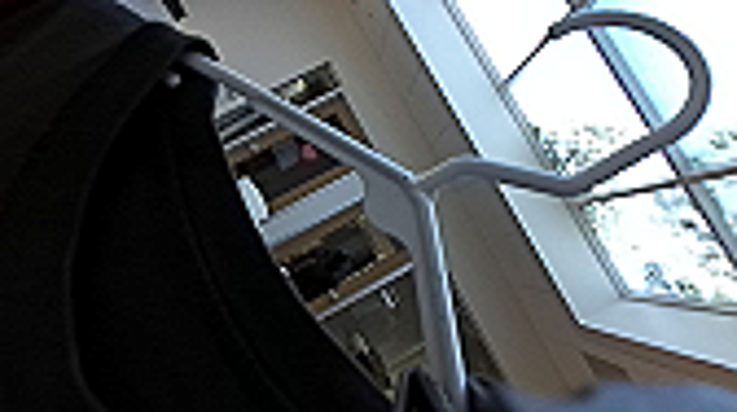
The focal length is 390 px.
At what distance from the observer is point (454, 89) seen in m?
3.60

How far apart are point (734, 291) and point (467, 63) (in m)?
2.65

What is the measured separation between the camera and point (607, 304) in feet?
11.86

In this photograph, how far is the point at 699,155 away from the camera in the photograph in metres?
2.35

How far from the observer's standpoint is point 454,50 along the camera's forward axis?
3633 millimetres

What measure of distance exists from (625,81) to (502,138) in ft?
4.08

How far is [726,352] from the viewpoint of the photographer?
2366 millimetres

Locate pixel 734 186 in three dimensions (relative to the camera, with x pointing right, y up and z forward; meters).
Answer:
(2.199, 0.182, 2.313)

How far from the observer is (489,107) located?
3622mm

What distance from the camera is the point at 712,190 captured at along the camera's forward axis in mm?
2434

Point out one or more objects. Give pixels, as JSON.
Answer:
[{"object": "hanger", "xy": [436, 247]}, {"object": "black garment", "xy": [107, 247]}]

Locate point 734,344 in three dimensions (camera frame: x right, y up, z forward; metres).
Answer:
(2.277, -0.781, 2.395)

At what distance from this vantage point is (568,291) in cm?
358.2
